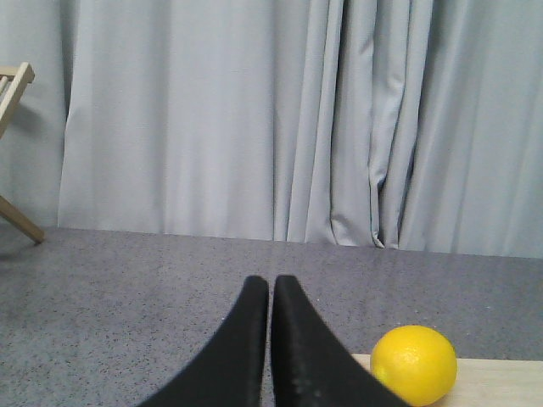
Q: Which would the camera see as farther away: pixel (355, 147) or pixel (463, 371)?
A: pixel (355, 147)
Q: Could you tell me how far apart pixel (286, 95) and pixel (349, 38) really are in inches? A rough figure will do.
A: 5 inches
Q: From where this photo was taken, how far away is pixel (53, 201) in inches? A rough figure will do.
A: 28 inches
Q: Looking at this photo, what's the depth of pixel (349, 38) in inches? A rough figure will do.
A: 26 inches
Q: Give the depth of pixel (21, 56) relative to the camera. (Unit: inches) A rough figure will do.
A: 25 inches
